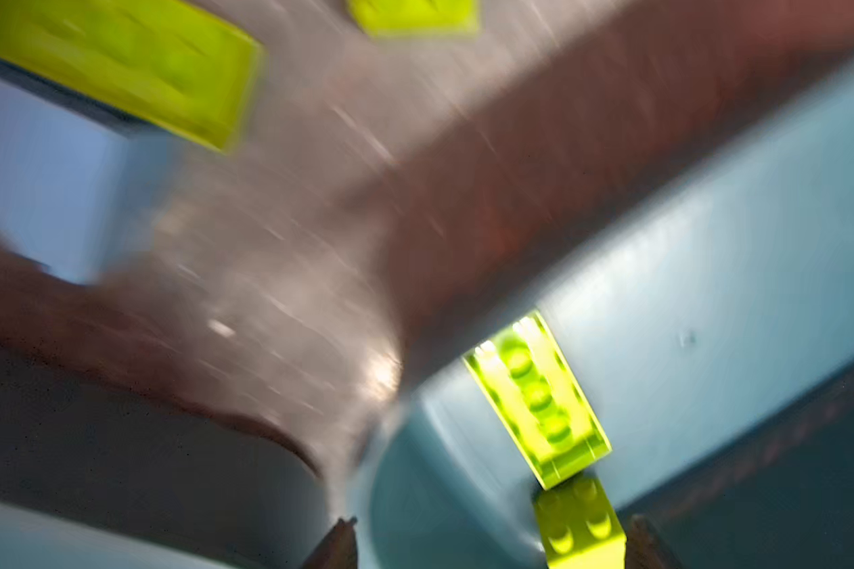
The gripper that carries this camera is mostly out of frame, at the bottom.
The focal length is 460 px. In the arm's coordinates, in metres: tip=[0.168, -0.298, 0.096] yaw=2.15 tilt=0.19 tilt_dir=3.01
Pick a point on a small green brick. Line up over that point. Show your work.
Small green brick: at (517, 362)
Spot straight below the gripper: (460, 364)
Gap right in the picture ≈ 0.021 m
Gap up in the picture ≈ -0.001 m
Picture right, in the arm's axes = (cos(yaw), sin(yaw)) = (cos(2.15), sin(2.15)) = (-0.547, 0.837)
Picture up, in the arm's axes = (-sin(yaw), cos(yaw)) = (-0.837, -0.547)
Move = gap right × picture right + gap up × picture up = 0.021 × (-0.547, 0.837) + (-0.001) × (-0.837, -0.547) = (-0.011, 0.018) m
Goal = tip + move = (0.168, -0.298) + (-0.011, 0.018) = (0.157, -0.280) m
Distance to move = √((-0.011)² + 0.018²) = 0.021 m
Lined up already (within 0.02 m)? 0.021 ≥ 0.02, so no
